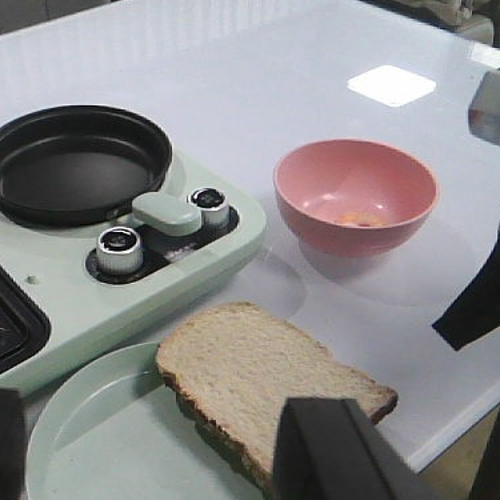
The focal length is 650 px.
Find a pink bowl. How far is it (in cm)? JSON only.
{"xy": [355, 198], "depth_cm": 60.7}
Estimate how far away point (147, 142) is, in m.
0.59
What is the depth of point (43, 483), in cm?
40.9
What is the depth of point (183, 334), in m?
0.46
